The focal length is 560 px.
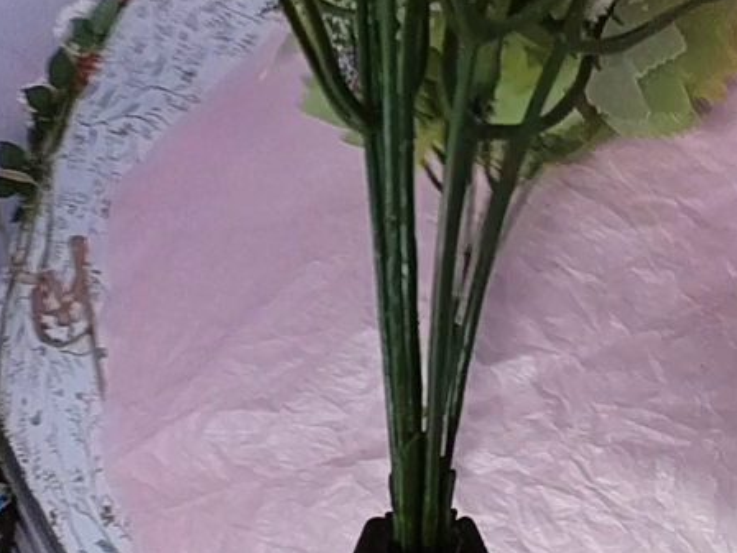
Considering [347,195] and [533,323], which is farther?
[347,195]

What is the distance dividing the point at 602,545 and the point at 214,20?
443 millimetres

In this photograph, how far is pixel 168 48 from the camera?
451 mm

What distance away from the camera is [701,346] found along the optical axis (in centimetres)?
15.9

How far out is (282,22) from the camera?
1.152ft

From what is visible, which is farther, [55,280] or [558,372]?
[55,280]

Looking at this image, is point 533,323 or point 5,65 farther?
point 5,65

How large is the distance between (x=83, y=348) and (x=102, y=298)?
0.04 metres

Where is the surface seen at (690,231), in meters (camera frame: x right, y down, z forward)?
(0.111, -0.015, 0.171)

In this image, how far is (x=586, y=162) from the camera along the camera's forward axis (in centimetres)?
20.0

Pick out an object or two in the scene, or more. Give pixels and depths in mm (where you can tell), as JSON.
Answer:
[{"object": "green stalks", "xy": [418, 357]}, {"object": "beige ribbon", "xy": [60, 300], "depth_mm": 440}, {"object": "paper", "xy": [690, 420], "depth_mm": 155}]

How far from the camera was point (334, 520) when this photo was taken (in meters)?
0.22

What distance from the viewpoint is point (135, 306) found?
354 mm

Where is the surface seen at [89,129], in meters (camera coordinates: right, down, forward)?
(-0.285, -0.145, 0.509)

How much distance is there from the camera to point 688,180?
0.17m

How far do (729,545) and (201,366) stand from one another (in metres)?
0.26

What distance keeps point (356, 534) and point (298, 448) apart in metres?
0.05

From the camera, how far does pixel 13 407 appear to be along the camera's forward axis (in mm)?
457
